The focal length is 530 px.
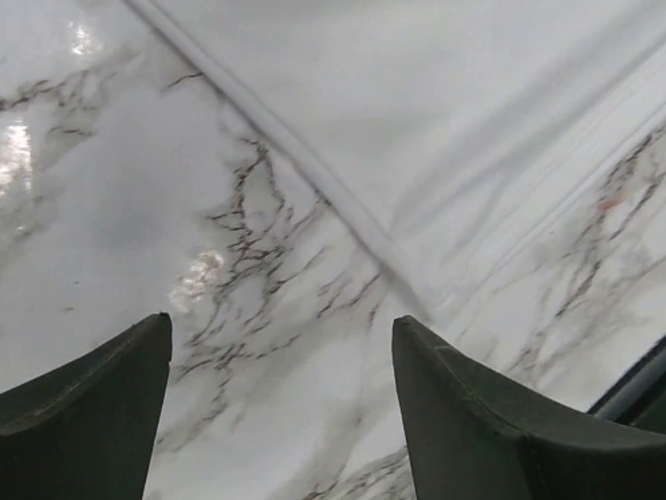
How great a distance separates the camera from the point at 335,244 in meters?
0.193

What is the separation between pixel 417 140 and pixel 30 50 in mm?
123

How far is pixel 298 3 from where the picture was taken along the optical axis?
0.156 m

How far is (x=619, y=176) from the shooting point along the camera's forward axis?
0.222 m

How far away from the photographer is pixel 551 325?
0.804 feet

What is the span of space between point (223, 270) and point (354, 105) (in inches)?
2.83

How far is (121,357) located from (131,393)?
11mm

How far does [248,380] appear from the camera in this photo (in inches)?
8.11

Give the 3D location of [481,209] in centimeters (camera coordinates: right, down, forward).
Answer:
(5.7, -1.5, 20.7)

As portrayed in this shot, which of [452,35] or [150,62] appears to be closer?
[150,62]

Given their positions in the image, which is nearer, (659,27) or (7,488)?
(7,488)

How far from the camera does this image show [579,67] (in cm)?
19.4

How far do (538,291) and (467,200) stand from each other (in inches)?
2.44

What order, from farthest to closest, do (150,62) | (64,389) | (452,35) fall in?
(452,35) → (150,62) → (64,389)

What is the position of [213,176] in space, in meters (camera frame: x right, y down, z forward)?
(-0.039, -0.024, 0.170)

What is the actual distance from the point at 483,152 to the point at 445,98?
0.026 metres

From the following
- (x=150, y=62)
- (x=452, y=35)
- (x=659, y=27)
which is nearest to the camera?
(x=150, y=62)

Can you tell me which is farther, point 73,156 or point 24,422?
point 73,156

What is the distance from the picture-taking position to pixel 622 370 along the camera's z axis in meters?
0.274

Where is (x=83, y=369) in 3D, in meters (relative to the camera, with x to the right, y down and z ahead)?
(-0.049, 0.023, 0.099)

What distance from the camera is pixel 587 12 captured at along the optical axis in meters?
0.186

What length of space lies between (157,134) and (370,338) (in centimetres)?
11.5

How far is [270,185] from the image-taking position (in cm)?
17.7
